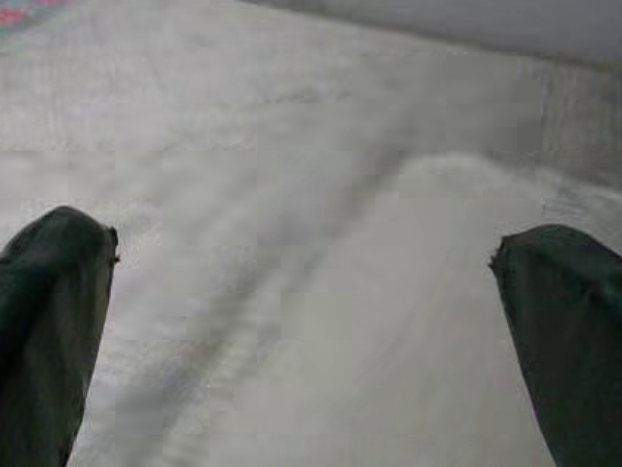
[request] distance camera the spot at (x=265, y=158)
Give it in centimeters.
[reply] 90.0 centimeters
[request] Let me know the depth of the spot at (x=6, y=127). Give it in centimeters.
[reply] 90.8 centimeters
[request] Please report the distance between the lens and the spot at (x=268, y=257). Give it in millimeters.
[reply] 730 millimeters
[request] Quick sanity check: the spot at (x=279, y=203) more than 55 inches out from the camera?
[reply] no
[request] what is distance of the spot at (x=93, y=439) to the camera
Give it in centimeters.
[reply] 51.2 centimeters
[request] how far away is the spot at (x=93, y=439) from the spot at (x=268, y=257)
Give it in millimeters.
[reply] 297 millimeters
